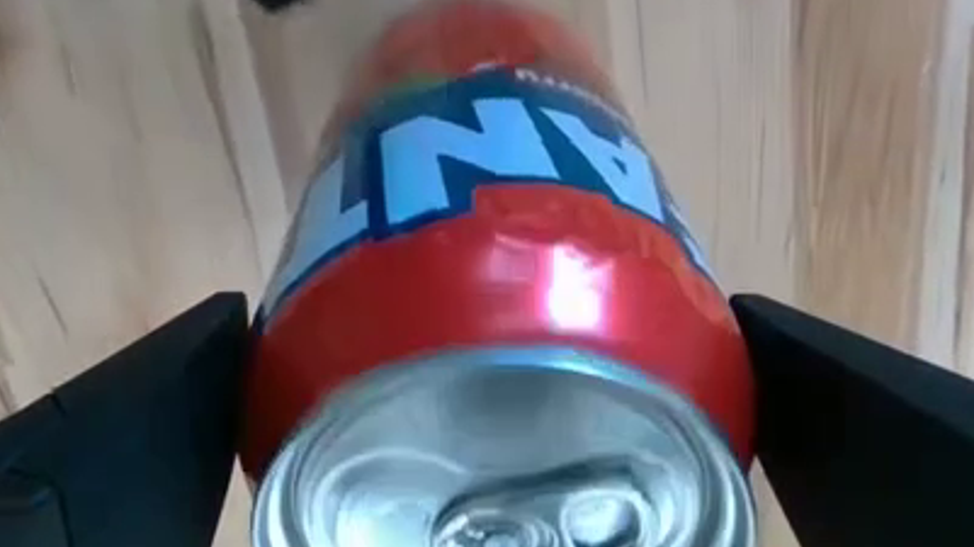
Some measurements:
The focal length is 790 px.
Question: Relative to the gripper, how far over to the left or right is the red cola can seen at 496,443? No need to be exact. Tell me briefly.
Answer: Roughly 4 mm left.

Question: In the left-right direction, how far is the silver can seen at 506,489 from the fingers? No need to be exact. Tell me briefly.
Answer: Roughly 3 mm left for the silver can seen at 506,489.

Question: How much distance separates the camera from the red cola can seen at 496,443? No need to be exact. Answer in a sentence.
Answer: The depth is 82 mm.

